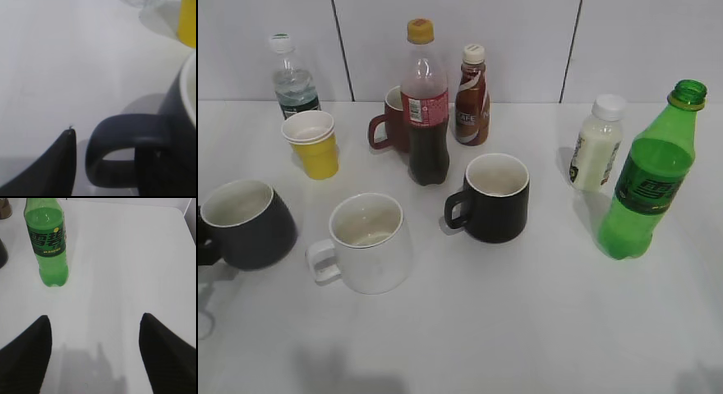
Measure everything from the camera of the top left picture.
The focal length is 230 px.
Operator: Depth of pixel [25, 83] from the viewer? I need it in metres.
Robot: approximately 0.206 metres
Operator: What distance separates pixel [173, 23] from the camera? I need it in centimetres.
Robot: approximately 25.3 centimetres
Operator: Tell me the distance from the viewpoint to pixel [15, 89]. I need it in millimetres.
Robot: approximately 202 millimetres
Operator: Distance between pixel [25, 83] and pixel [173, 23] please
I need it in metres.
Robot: approximately 0.168 metres
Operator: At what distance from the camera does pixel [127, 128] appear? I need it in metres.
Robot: approximately 0.097 metres
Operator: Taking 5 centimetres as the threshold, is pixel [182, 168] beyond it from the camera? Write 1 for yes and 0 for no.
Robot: 1
